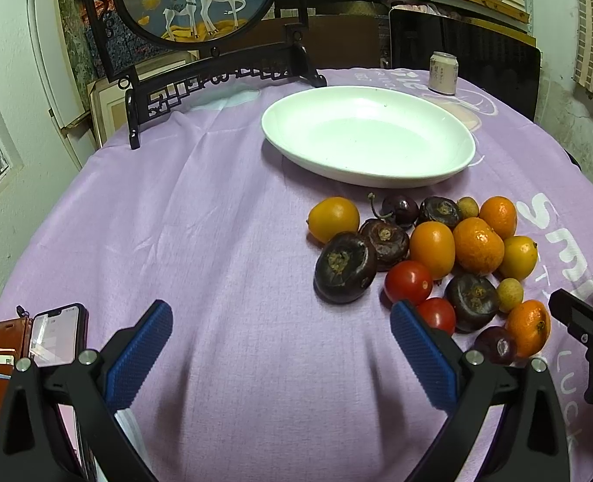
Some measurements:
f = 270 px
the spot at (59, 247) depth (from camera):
22 cm
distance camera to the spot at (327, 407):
13 cm
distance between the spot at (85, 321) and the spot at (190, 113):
42 cm
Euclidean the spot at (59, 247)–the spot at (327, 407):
31 cm
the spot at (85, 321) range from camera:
16 cm
